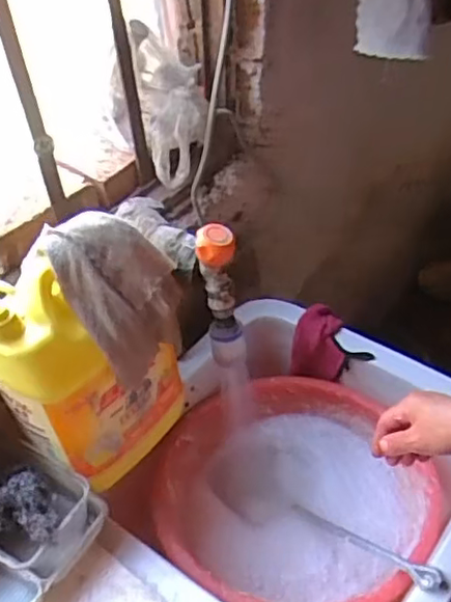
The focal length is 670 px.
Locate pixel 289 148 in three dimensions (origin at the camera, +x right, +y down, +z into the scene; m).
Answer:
(0.100, -0.229, 1.036)

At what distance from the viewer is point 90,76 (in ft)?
2.866

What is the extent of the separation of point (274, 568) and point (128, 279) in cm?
41.5

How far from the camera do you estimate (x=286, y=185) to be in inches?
42.39

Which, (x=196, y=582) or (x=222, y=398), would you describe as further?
(x=222, y=398)

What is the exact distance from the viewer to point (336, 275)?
1.459 m

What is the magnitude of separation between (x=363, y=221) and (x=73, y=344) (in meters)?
0.926

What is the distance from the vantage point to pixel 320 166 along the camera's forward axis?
1.215 metres

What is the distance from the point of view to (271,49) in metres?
0.910

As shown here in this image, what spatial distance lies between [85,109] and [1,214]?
0.581ft

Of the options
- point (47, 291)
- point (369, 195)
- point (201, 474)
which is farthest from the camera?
point (369, 195)

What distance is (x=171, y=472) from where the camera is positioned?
2.952 feet

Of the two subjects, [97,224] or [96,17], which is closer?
[97,224]

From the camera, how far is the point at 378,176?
141.5 cm

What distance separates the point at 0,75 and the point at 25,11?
0.319 ft

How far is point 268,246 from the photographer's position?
1.148m

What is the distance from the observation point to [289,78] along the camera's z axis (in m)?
0.998

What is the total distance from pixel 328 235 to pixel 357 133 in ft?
0.643

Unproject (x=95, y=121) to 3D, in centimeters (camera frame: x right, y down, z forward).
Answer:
(-17.0, -23.6, 93.0)

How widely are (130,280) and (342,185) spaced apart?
0.730 metres

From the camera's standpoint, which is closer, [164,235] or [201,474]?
[164,235]

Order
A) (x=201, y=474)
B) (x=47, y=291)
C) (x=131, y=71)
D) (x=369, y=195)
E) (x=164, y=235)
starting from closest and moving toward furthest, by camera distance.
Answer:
(x=47, y=291) → (x=164, y=235) → (x=131, y=71) → (x=201, y=474) → (x=369, y=195)

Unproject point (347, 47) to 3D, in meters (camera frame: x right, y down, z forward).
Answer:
(0.190, -0.386, 1.048)
